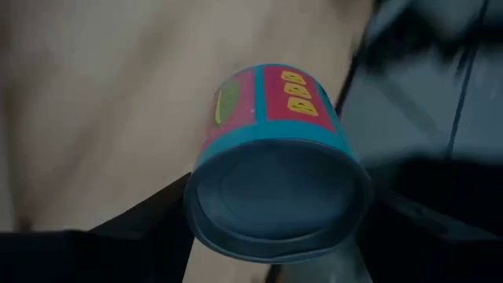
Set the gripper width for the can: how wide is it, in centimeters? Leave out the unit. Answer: 6
